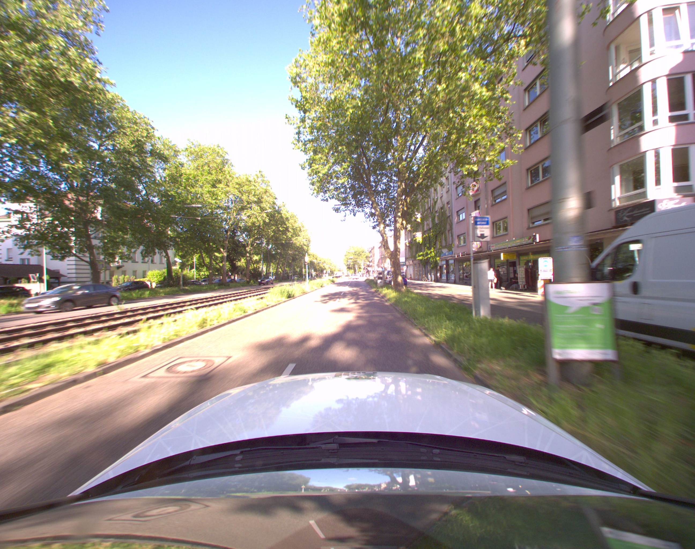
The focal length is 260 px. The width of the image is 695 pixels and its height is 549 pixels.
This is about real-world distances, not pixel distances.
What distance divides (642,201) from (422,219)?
3562cm

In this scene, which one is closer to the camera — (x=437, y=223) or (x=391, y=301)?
(x=391, y=301)

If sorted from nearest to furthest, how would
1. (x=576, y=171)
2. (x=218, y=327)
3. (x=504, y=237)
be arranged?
(x=576, y=171) → (x=218, y=327) → (x=504, y=237)

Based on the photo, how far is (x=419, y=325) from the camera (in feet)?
23.5

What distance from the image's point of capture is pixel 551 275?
3196mm

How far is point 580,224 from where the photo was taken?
304 cm

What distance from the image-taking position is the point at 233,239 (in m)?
55.6

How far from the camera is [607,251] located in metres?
4.99

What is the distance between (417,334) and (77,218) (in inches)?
1338

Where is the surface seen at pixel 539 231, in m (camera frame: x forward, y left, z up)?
(17.38, -12.53, 2.72)

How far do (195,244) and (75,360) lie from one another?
126 feet

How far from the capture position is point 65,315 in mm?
13048

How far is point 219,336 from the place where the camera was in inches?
268

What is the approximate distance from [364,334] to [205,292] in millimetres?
31909

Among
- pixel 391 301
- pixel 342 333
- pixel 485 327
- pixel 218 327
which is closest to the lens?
pixel 485 327

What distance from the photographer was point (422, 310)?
8478mm

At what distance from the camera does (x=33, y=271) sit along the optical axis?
33917mm

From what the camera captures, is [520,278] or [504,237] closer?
[520,278]

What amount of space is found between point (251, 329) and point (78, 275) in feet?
158

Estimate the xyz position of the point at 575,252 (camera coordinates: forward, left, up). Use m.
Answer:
(3.03, -2.61, 0.24)

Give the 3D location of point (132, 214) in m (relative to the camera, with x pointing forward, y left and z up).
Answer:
(26.03, 22.02, 5.79)

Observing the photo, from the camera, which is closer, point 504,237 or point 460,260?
point 504,237

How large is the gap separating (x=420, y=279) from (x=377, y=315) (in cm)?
4182
